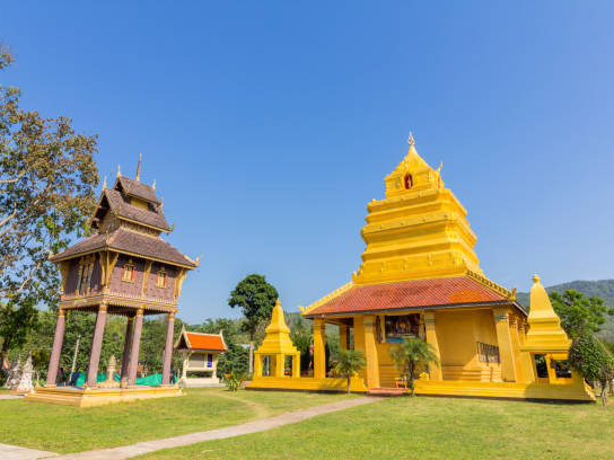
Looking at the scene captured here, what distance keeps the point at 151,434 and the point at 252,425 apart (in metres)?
2.74

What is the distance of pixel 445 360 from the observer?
71.6 ft

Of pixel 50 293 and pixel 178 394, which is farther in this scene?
pixel 50 293

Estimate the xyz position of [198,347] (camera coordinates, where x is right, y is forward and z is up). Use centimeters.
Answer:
(-1039, 3851, -1124)

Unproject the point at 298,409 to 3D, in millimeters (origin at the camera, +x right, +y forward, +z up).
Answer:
(-310, 14661, -6477)

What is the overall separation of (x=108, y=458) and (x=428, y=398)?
12.9 metres

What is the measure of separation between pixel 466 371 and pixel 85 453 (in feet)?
59.6

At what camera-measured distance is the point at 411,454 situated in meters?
7.89

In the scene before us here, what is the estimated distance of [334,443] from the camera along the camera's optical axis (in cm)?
895

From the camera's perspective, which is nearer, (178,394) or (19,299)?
(178,394)

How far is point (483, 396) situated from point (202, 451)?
1294 centimetres

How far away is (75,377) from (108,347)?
17.0 metres

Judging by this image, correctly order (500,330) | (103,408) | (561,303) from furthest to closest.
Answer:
1. (561,303)
2. (500,330)
3. (103,408)

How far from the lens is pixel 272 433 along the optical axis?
10.2 m

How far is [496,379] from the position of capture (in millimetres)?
22687

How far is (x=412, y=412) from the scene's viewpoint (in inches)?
522

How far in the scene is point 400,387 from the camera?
69.7 ft

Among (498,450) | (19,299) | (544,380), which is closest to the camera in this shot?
(498,450)

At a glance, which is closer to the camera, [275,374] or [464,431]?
[464,431]

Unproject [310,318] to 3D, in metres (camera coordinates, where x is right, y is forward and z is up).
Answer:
(0.22, 23.35, -5.07)

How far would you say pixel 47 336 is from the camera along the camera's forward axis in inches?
1913

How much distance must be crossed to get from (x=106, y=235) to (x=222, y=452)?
52.2 ft

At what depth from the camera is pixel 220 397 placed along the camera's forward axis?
63.2 ft
